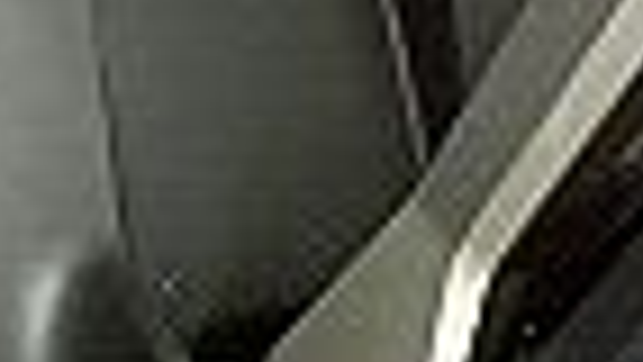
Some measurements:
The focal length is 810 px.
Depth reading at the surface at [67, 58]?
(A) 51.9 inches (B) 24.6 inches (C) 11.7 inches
(C) 11.7 inches
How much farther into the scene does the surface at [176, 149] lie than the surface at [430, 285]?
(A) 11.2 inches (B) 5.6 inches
(B) 5.6 inches
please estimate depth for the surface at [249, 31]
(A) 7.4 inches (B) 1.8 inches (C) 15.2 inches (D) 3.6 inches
(C) 15.2 inches
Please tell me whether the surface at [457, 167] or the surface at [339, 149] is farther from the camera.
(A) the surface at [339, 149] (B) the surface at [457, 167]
(A) the surface at [339, 149]
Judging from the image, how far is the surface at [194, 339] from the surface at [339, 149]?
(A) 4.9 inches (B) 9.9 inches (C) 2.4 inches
(A) 4.9 inches
